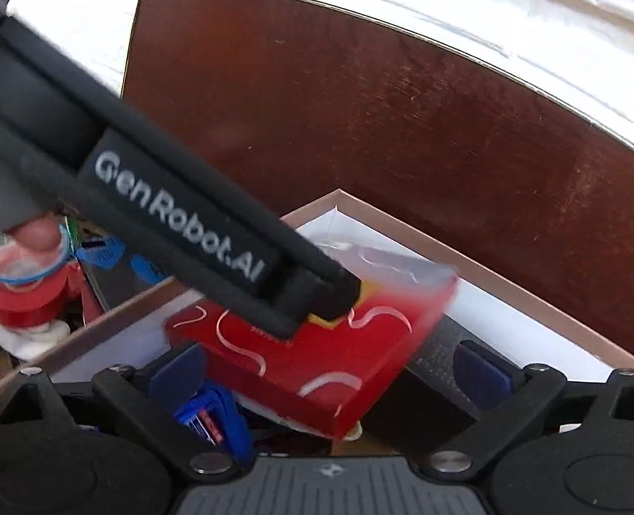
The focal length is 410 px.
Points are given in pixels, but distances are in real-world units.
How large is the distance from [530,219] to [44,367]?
0.274m

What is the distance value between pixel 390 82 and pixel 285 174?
0.117m

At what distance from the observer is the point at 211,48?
1.064ft

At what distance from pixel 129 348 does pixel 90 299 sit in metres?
0.120

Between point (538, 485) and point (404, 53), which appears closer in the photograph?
point (538, 485)

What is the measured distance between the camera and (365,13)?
0.874 ft

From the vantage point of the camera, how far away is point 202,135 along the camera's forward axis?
0.364 meters

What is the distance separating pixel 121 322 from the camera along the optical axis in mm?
163

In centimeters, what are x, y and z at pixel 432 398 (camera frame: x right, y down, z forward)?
(5.3, 6.6, 17.7)

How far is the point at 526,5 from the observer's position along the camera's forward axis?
209mm

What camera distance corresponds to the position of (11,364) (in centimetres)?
22.5

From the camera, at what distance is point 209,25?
31.6 cm

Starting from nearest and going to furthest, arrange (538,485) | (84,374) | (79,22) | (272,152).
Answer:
1. (538,485)
2. (84,374)
3. (272,152)
4. (79,22)

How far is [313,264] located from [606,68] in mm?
262

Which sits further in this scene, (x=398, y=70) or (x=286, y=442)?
(x=398, y=70)

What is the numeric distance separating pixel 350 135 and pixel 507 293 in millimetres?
157

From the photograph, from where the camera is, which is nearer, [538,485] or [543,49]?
[538,485]

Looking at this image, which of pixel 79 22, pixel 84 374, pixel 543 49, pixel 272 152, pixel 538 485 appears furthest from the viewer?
pixel 79 22

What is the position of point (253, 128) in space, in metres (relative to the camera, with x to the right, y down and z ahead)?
(-0.055, -0.109, 0.331)

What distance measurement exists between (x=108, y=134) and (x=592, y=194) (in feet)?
0.844

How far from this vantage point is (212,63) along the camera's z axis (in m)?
0.330

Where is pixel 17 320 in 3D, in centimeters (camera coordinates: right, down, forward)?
(-21.3, 4.6, 22.9)

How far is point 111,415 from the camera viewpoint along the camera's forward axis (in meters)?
0.076
